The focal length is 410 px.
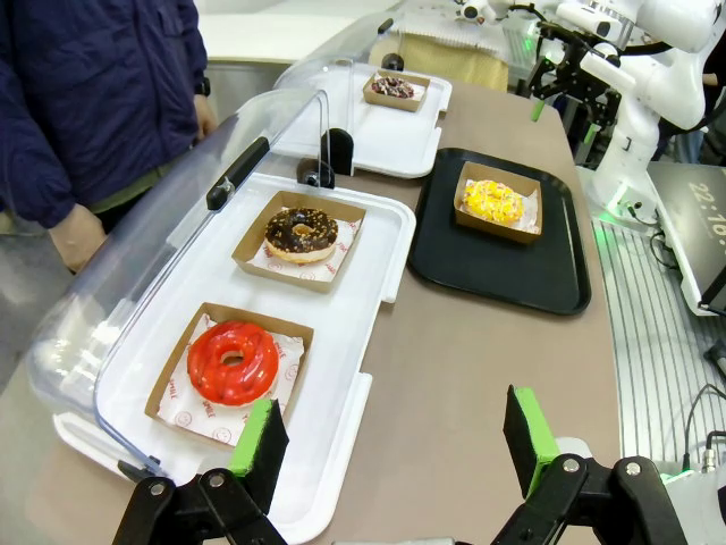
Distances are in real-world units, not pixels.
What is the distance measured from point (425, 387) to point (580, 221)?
423 mm

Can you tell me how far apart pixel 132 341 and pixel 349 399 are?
263 millimetres

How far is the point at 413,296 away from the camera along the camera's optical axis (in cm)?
49.9

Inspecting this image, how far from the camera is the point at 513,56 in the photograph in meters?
1.532

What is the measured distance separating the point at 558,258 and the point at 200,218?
1.628ft

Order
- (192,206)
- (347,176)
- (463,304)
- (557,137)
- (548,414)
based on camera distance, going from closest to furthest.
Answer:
(192,206), (548,414), (463,304), (347,176), (557,137)

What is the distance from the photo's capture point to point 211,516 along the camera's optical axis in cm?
8.9

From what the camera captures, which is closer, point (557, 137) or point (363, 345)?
point (363, 345)

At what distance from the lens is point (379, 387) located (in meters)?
0.416

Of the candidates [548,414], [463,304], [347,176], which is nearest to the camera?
[548,414]

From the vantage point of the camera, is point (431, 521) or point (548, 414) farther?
point (548, 414)

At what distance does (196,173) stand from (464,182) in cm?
44.2

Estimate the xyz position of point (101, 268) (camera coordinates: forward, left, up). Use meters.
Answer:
(0.261, 0.202, 0.019)

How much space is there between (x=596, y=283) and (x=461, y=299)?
0.732 ft

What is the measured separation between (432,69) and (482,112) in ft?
2.962

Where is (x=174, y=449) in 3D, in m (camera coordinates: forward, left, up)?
(0.344, 0.190, -0.149)

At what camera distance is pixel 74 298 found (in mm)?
248

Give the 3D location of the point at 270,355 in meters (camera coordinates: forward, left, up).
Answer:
(0.388, 0.098, -0.060)

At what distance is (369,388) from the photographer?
39.1 centimetres

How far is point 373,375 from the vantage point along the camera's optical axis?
0.424 metres

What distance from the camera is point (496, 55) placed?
4.824 feet

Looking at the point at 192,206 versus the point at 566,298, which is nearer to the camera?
the point at 192,206

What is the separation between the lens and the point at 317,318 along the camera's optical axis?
45.8 cm
